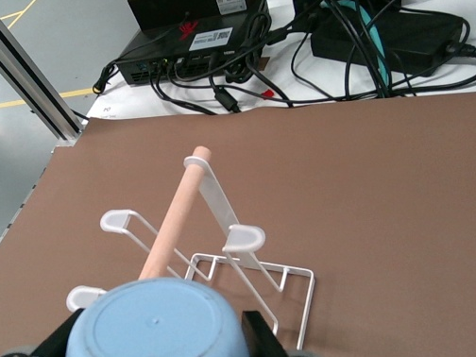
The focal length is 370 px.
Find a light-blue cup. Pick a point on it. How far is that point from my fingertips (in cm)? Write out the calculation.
Where the fingertips would meet: at (168, 337), depth ≈ 16.4 cm
Light-blue cup: at (158, 349), depth ≈ 11.2 cm
Ahead = object depth − fingertip depth = 11.2 − 16.4 = -5.2 cm
Right of the fingertips ≈ 0.0 cm
Down from the fingertips ≈ -1.6 cm
Straight-line distance = √(ahead² + right² + down²) = √((-5.2)² + 0.0² + (-1.6)²) = 5.4 cm
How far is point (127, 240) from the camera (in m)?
0.47
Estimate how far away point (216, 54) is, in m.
0.60
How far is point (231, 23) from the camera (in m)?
0.63
